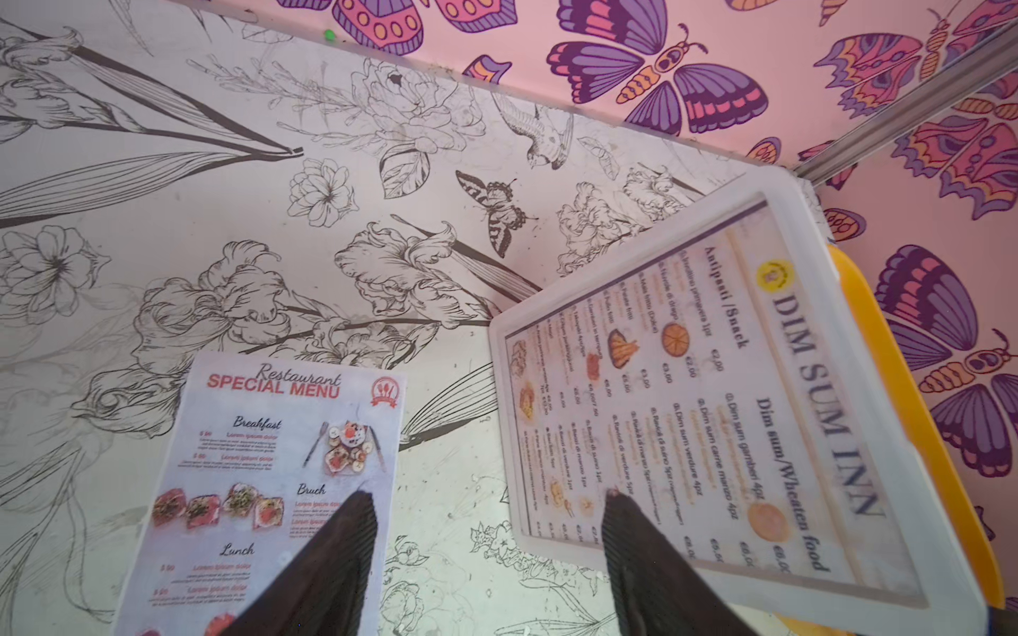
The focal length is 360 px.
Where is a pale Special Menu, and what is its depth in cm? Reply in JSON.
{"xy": [680, 403], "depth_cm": 17.8}
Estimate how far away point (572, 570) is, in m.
0.277
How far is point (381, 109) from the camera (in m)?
0.358
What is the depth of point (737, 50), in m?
0.439
